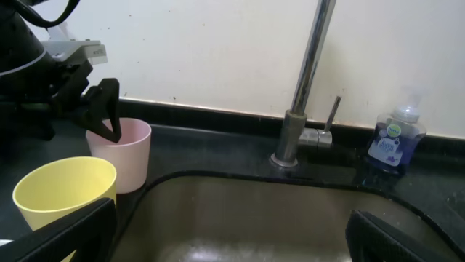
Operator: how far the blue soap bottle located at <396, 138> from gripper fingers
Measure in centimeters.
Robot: The blue soap bottle located at <396, 138> is 44.8 cm away.
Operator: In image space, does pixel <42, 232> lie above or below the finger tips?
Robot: In the image, pixel <42, 232> is below the finger tips.
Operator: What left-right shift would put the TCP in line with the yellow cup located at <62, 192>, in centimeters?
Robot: My estimate is 18.5 cm to the left.
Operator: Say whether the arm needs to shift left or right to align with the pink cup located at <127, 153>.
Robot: Left!
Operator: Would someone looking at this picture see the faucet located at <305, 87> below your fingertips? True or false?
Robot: False.
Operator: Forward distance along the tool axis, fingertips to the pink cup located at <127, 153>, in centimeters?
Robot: 15.0 cm more.
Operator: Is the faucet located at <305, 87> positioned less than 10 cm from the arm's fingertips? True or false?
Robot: False.
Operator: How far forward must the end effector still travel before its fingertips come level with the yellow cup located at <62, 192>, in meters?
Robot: About 0.092 m along the axis.
